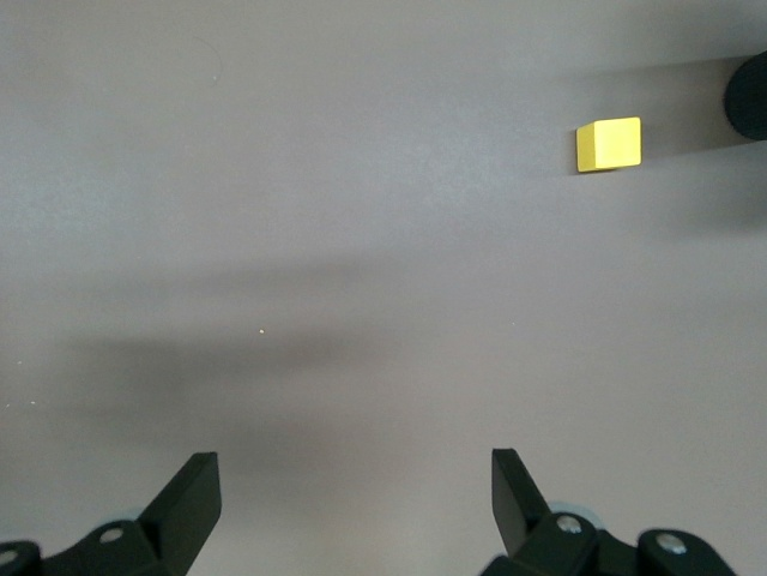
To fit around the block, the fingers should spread 7 centimeters.
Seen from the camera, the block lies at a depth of 49 centimeters.
